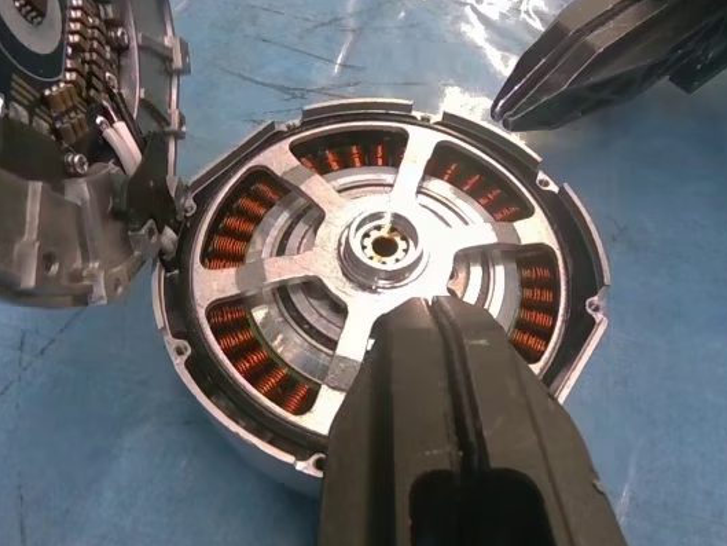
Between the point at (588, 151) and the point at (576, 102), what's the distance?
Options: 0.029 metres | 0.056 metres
0.029 metres
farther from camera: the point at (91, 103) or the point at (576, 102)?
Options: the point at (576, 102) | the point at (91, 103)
the point at (576, 102)
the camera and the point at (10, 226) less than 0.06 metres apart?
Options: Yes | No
No
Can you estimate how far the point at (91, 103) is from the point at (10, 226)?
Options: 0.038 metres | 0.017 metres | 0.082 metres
0.038 metres
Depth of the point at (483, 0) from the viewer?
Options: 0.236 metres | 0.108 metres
0.236 metres
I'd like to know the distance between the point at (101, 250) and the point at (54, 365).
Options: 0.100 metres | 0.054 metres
0.054 metres
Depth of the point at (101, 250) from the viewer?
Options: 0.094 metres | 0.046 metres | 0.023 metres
0.094 metres
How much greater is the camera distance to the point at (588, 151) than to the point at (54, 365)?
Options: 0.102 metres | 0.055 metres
0.055 metres
